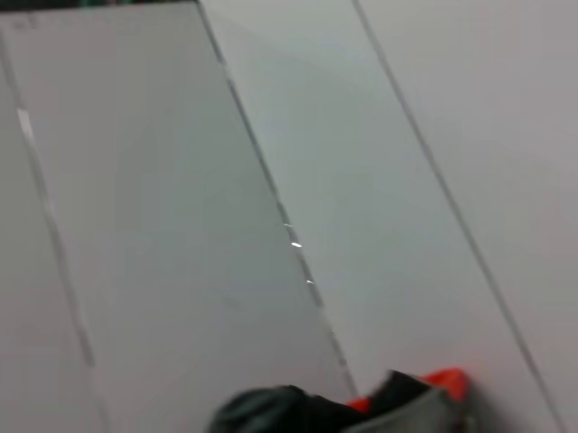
The range from the camera to the spot at (x=68, y=301) is 32.7 inches.
Along the camera's viewing axis, the spot at (x=84, y=114) is 37.9 inches out.
The difference in camera distance, the spot at (x=263, y=141) minus the spot at (x=258, y=366), is 5.4 inches.
